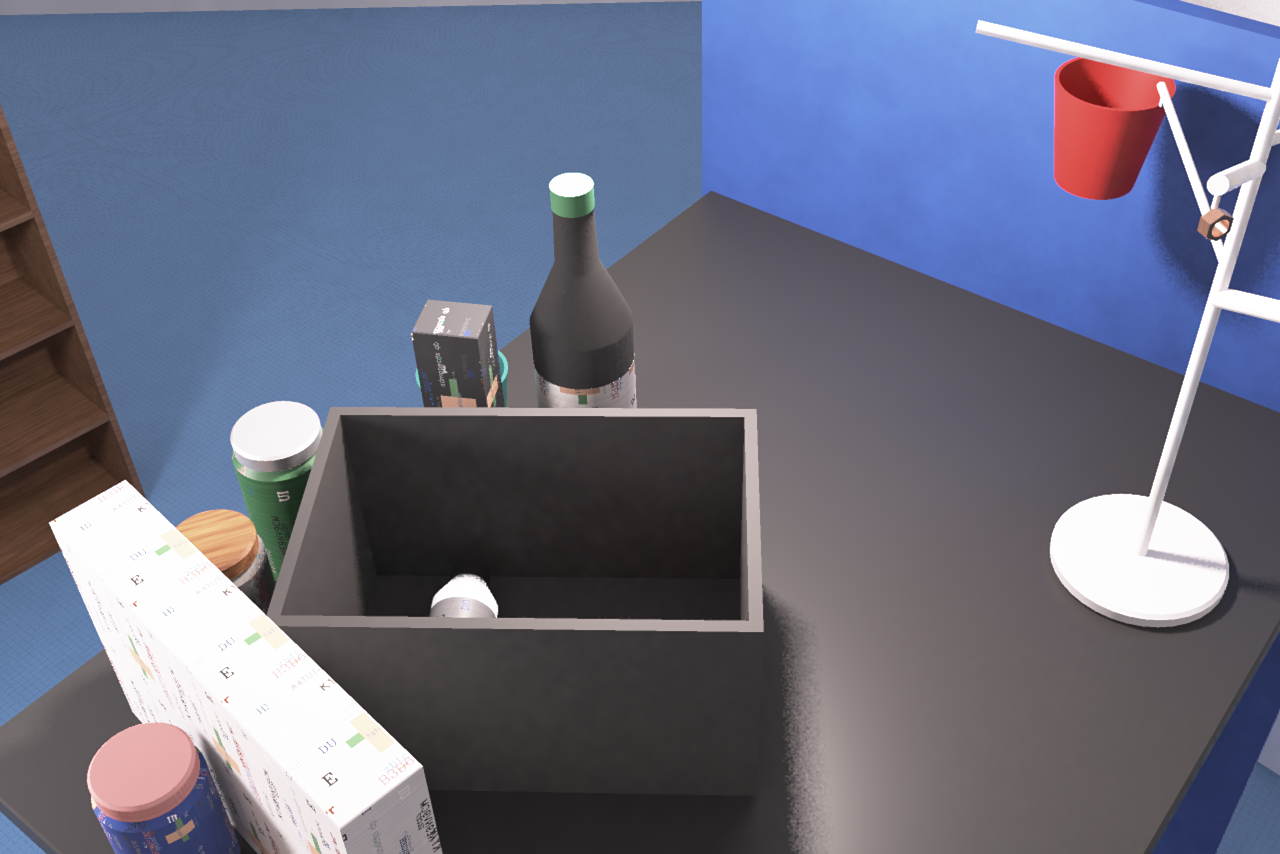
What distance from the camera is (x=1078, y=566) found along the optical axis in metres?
1.076

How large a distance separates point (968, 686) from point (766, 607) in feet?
0.522

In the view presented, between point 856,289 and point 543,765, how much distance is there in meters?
0.622

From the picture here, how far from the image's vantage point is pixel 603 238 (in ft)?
9.459

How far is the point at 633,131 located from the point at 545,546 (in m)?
2.251

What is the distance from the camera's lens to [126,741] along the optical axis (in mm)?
854

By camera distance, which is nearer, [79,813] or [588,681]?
[588,681]

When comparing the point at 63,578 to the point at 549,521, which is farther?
the point at 63,578

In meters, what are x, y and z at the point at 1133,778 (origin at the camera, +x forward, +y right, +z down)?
(0.952, 0.332, 0.236)

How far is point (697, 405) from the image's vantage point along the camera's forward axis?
1248mm

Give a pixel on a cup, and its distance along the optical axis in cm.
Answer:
(1103,135), 102.9 cm

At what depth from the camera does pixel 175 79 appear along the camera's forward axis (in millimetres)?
3441

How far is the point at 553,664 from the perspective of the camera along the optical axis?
866 millimetres

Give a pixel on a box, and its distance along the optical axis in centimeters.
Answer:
(240, 692), 78.3 centimeters

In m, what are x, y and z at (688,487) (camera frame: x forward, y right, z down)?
(1.028, 0.035, 0.044)

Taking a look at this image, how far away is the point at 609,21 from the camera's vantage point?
11.822 ft

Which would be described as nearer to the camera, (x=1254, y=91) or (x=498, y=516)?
(x=1254, y=91)

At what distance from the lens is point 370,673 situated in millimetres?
879

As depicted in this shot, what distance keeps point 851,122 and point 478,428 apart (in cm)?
54.6
